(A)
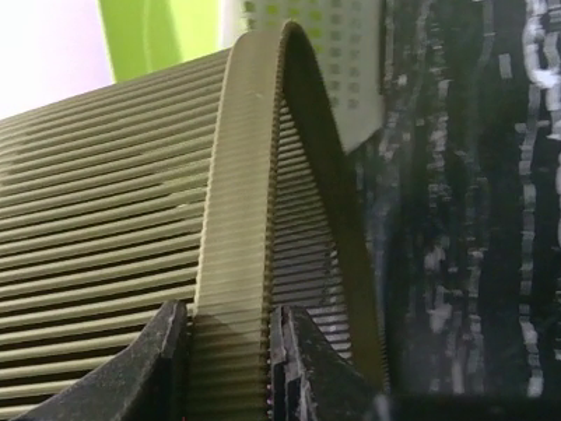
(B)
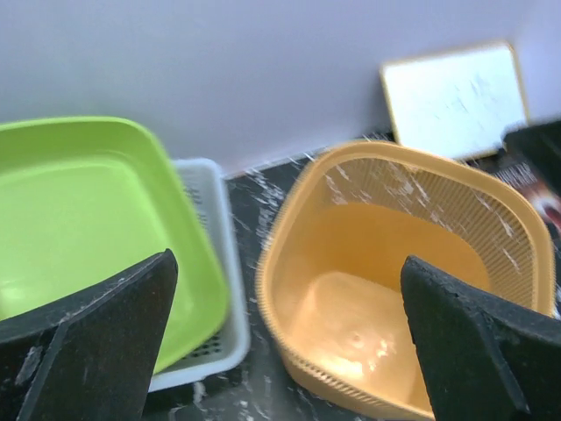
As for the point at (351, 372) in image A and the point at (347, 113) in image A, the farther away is the point at (347, 113) in image A.
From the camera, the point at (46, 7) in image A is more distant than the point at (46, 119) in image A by 63.8 centimetres.
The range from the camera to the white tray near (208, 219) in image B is 60.7 centimetres.
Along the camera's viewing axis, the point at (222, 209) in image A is 15.3 centimetres out.
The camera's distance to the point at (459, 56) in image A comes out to 25.6 centimetres.
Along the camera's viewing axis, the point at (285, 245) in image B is 36.6 centimetres out.
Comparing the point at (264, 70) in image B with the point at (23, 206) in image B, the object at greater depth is the point at (264, 70) in image B.
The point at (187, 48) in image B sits 55.5 centimetres from the camera.
